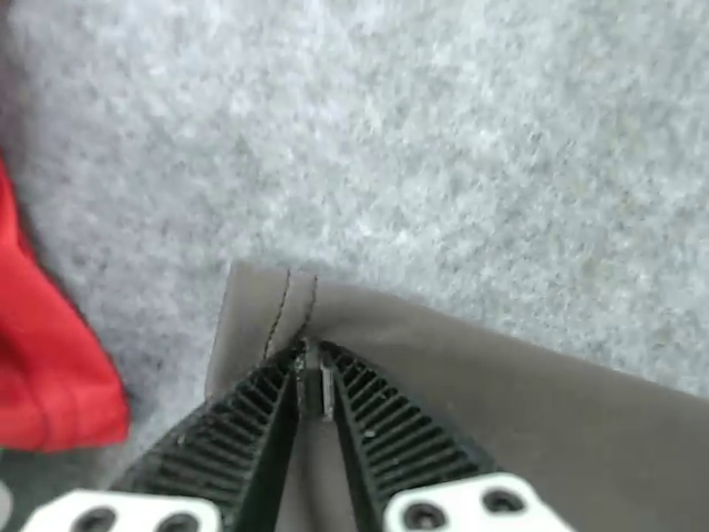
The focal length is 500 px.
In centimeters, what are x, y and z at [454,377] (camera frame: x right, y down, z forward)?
(2.7, 2.8, 12.2)

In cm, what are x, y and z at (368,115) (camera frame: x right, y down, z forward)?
(0.6, -3.3, 11.4)

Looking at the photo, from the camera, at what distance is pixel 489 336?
12.2 centimetres

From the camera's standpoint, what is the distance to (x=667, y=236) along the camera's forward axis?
0.123 metres

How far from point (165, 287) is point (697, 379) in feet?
0.441

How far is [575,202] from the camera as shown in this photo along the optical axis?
0.120 meters

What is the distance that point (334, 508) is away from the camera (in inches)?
4.90

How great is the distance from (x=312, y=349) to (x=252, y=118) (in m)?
0.055

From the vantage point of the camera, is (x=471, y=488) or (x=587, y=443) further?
(x=587, y=443)

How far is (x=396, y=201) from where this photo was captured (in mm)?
118

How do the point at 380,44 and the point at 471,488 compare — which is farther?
the point at 380,44

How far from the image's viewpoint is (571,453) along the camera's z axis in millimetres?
126

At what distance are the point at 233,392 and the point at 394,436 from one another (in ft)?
0.110

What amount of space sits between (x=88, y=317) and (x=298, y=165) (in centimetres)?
6.1

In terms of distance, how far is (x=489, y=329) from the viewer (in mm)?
122

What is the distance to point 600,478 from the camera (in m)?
0.128

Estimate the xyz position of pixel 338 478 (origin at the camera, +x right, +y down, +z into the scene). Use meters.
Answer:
(-0.001, 0.053, 0.123)

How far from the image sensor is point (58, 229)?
115 millimetres

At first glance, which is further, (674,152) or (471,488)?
(674,152)

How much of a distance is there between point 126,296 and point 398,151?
2.83 inches

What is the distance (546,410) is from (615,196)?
0.054 meters
